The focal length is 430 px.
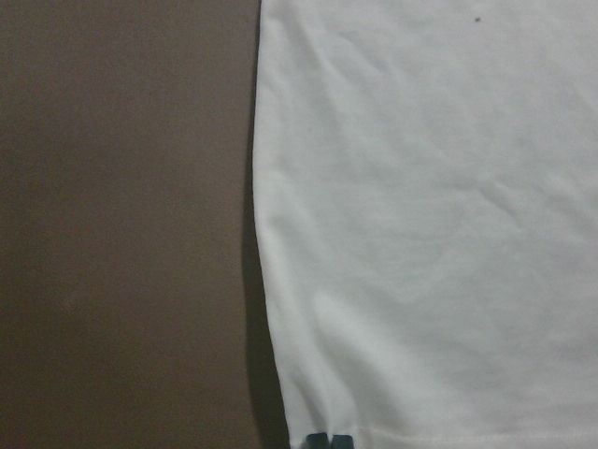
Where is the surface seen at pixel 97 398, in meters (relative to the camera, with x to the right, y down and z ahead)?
(-0.075, 0.064, 0.162)

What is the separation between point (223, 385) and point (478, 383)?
0.338 ft

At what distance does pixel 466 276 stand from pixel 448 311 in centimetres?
1.7

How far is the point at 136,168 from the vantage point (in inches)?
6.89

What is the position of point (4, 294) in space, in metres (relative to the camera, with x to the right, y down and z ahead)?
(-0.111, 0.025, 0.163)

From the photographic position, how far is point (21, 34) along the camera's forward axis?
17.7 cm

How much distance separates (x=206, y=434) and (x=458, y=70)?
0.186m

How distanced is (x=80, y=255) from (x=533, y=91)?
20.7 cm

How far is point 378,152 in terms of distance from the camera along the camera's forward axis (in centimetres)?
18.6

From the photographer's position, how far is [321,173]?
18.2 cm

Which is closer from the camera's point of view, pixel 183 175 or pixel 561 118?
pixel 183 175

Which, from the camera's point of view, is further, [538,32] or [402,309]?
[538,32]

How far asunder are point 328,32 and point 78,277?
14.5 centimetres

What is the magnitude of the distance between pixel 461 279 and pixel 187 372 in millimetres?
117

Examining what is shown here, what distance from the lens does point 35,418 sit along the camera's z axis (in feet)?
0.520

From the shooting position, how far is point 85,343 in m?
0.164

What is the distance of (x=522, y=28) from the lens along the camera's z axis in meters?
0.202

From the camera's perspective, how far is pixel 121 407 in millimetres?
162

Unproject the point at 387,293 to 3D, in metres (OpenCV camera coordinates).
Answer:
(0.036, 0.027, 0.178)

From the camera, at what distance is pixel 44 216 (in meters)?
0.168
